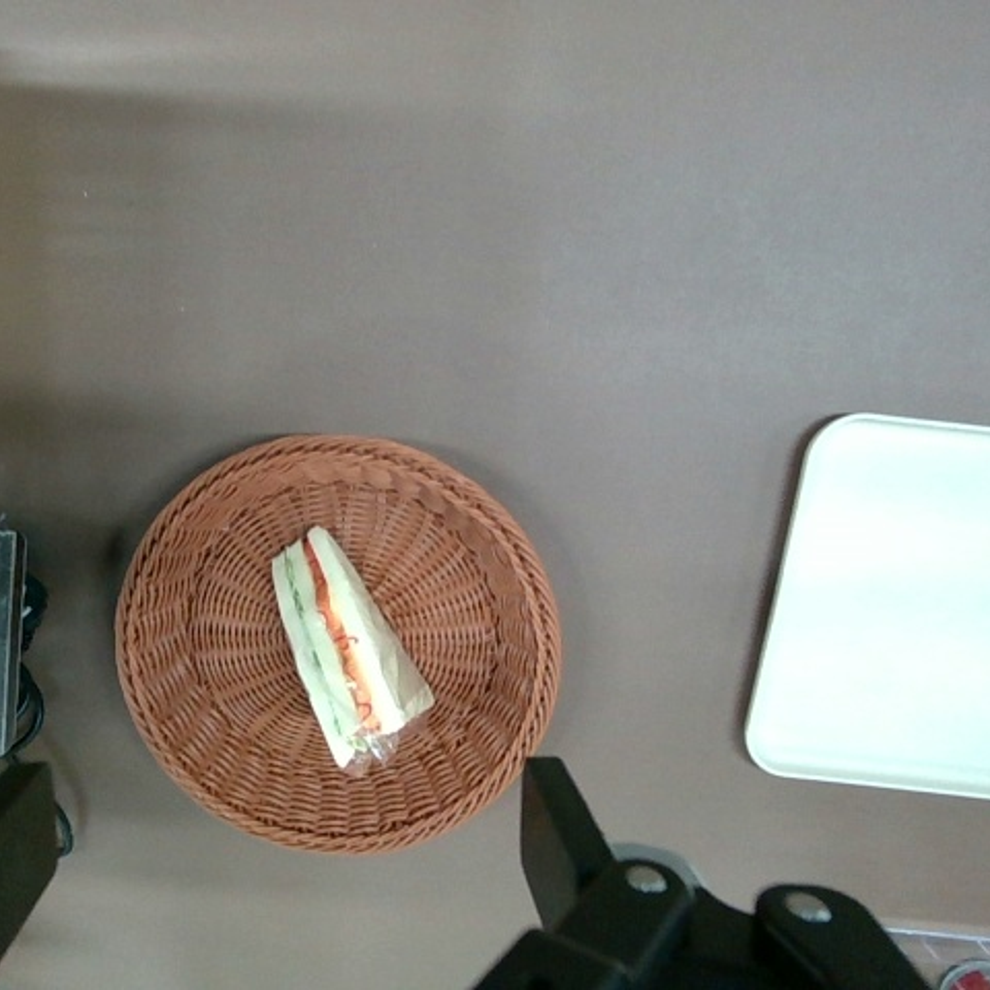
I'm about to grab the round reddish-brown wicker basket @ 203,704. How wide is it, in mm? Measured across, the round reddish-brown wicker basket @ 203,704 comes to 291 millimetres.
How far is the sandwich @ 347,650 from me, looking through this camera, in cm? Measured from the camera, the sandwich @ 347,650 is 48 centimetres away.
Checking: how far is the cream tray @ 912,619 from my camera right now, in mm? The z-distance from the camera to the cream tray @ 912,619 is 560 millimetres.
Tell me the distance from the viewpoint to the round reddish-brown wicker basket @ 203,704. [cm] The estimated depth of the round reddish-brown wicker basket @ 203,704 from the camera is 57 centimetres.
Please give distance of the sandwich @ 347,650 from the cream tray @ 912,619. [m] The distance from the sandwich @ 347,650 to the cream tray @ 912,619 is 0.40 metres.
